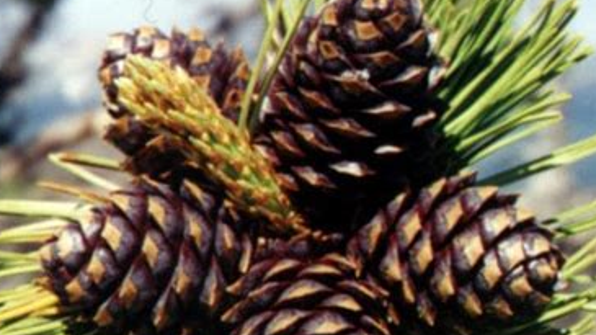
Q1. Quick one: depth of the conifer foliage at (315, 254) in cm?
A1. 42.3

Q2. Work out how far the cluster of pine cones is from the camera's viewpoint. Answer in cm.
A2. 43.0

